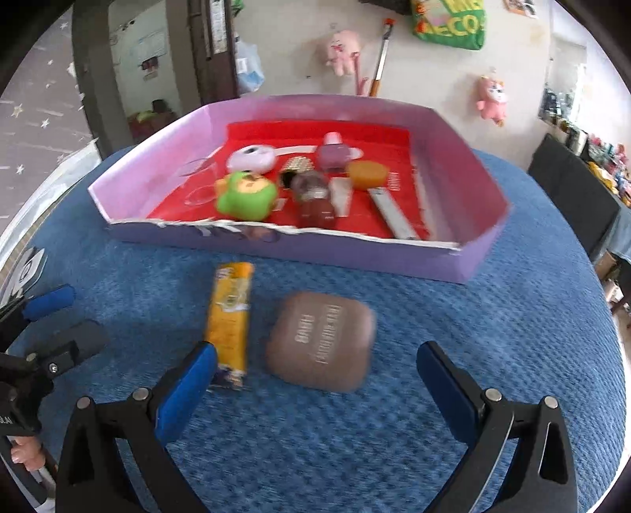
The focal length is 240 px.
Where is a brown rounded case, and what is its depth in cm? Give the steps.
Location: (320, 341)
Endpoints: (272, 330), (370, 352)
Apparent span = √((370 - 272)² + (352 - 330)²) = 100 px
Actual span ≈ 4.7 cm
Distance = focal length · actual span / apparent span = 240 · 4.7 / 100 = 11.3 cm
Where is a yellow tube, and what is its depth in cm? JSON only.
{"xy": [231, 322], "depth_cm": 12.1}
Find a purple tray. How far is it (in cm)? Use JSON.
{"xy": [355, 250], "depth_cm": 13.1}
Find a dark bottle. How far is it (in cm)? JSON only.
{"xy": [315, 197], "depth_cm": 16.7}
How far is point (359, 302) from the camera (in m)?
0.120
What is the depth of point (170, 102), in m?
2.606
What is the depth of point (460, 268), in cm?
12.7
